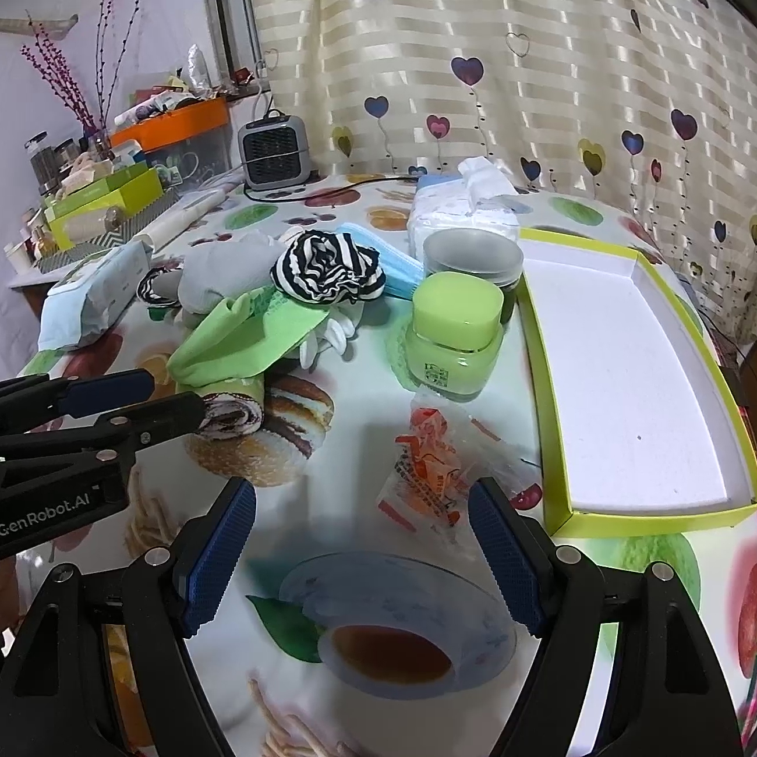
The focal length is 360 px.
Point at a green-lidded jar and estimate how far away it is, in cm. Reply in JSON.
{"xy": [456, 332], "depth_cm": 17.2}
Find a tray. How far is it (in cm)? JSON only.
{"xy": [647, 448], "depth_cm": 16.6}
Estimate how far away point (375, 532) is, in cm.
16.4
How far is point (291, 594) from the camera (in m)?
0.145
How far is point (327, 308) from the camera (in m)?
0.213
